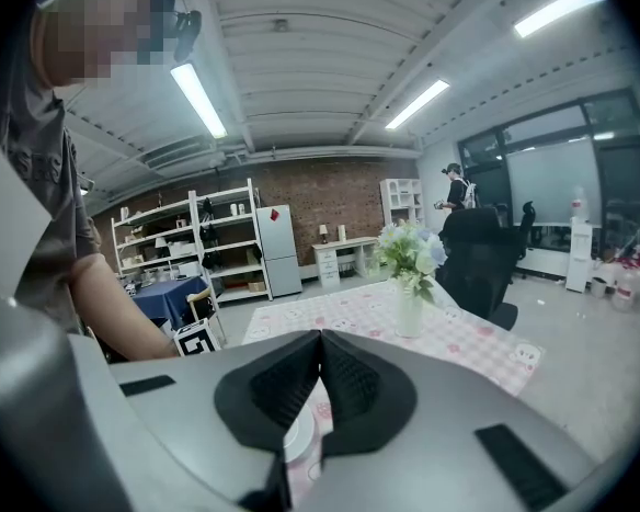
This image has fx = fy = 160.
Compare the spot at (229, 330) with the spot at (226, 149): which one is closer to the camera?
spot at (229, 330)

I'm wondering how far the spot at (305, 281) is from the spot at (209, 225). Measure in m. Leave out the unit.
2.04

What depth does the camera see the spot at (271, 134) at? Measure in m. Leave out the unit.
2.49

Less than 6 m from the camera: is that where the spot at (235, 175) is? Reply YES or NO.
YES

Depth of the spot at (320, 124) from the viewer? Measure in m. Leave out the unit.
2.42

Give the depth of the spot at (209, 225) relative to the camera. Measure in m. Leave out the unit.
2.27

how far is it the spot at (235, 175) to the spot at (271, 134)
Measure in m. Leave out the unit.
1.06

